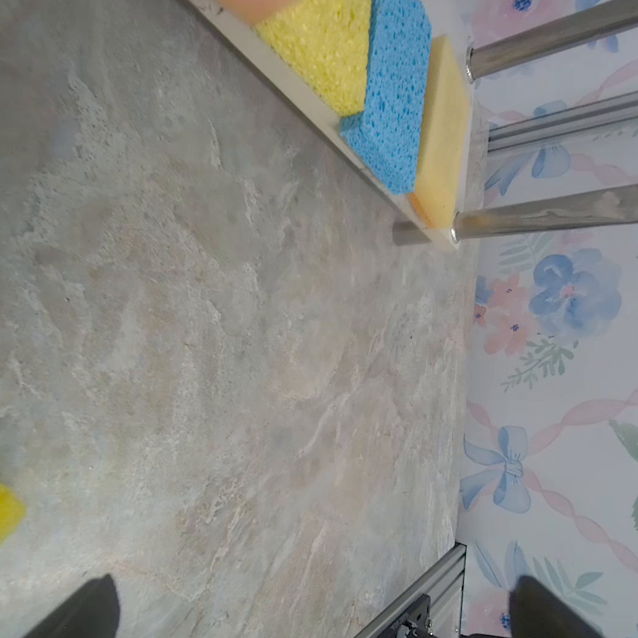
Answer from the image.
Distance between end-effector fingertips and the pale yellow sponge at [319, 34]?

22.4 cm.

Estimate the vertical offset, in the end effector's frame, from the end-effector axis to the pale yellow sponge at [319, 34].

Up: 13.3 cm.

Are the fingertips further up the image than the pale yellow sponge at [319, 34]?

No.

